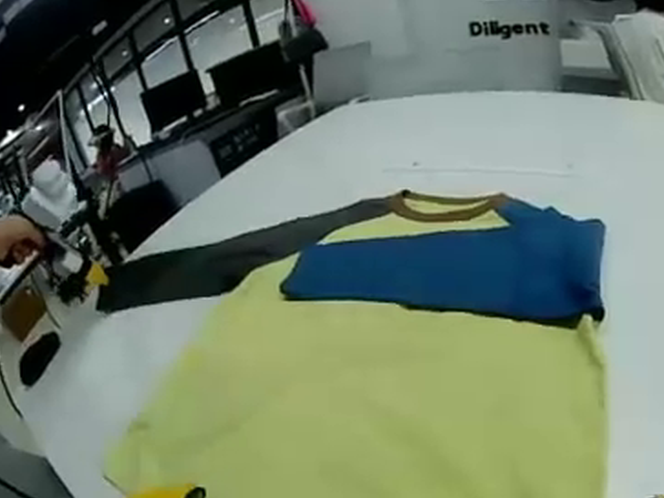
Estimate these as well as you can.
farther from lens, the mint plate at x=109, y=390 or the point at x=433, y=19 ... Not visible.
garment (x, y) ... x=396, y=415
estimated depth of the point at x=269, y=28 (cm) ... 329.0
the point at x=602, y=26 z-depth (cm) ... 97.8
